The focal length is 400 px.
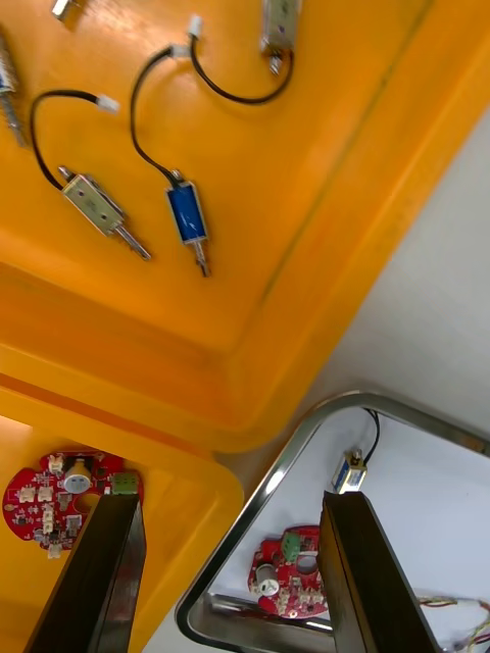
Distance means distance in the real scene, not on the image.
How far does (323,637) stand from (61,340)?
359 mm

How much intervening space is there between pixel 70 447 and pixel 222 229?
0.176 meters

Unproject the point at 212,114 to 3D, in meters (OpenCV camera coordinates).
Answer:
(-0.011, -0.101, 0.200)

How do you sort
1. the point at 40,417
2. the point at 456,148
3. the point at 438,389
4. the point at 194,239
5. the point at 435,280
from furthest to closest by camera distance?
the point at 438,389, the point at 435,280, the point at 194,239, the point at 40,417, the point at 456,148

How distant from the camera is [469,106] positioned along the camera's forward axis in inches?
5.80

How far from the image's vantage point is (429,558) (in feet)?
1.121

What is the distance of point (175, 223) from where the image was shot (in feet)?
0.719

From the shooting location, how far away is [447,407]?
0.933 ft

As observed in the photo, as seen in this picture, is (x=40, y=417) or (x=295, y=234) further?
(x=295, y=234)

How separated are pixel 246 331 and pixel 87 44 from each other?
6.54 inches

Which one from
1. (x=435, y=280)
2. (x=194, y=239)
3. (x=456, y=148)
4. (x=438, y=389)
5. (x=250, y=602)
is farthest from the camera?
(x=250, y=602)

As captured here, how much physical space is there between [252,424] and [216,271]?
0.089m

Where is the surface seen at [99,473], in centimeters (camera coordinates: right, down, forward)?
(-9.1, 10.6, 26.9)

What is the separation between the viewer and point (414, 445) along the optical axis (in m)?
0.293

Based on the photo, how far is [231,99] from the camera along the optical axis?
19.0 cm

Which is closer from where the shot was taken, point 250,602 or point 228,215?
point 228,215

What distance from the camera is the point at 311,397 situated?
0.269m

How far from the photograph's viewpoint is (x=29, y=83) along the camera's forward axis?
7.41 inches

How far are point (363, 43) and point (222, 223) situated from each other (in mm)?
111

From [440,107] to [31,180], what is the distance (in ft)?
0.626

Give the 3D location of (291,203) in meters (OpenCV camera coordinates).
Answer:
(0.031, -0.062, 0.219)

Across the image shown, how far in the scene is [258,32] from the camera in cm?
18.8

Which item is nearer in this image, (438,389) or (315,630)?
(438,389)
